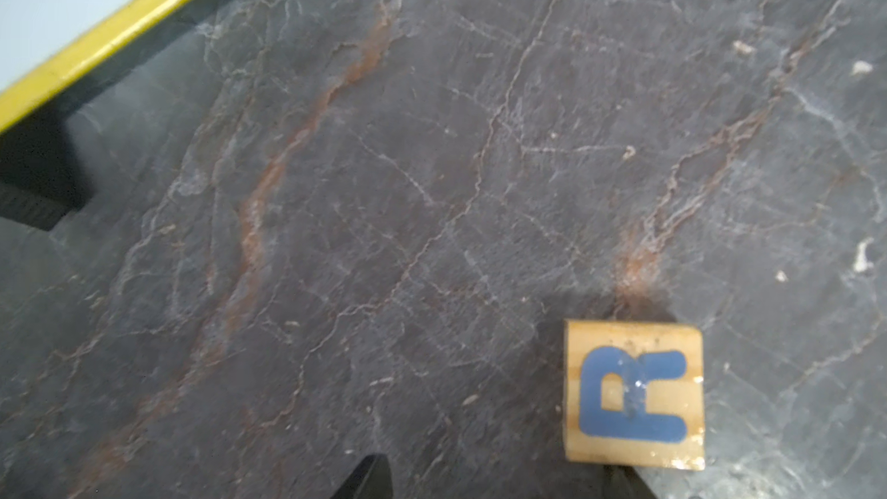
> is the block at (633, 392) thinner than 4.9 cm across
yes
